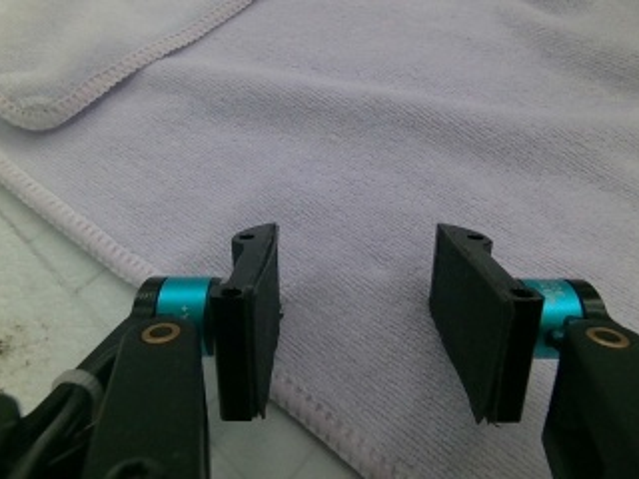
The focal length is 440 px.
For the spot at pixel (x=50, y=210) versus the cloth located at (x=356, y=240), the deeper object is the spot at pixel (x=50, y=210).
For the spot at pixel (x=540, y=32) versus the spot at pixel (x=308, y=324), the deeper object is the spot at pixel (x=540, y=32).
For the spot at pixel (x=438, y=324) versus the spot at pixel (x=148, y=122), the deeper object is the spot at pixel (x=148, y=122).
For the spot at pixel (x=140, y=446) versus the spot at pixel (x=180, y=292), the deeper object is the spot at pixel (x=180, y=292).
